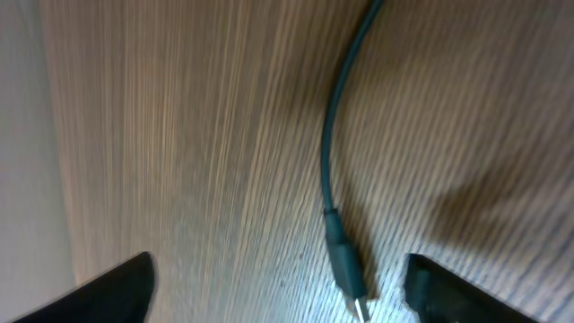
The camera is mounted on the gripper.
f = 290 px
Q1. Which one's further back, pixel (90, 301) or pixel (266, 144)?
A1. pixel (266, 144)

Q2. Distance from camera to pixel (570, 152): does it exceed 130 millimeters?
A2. No

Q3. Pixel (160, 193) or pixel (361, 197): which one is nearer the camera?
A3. pixel (361, 197)

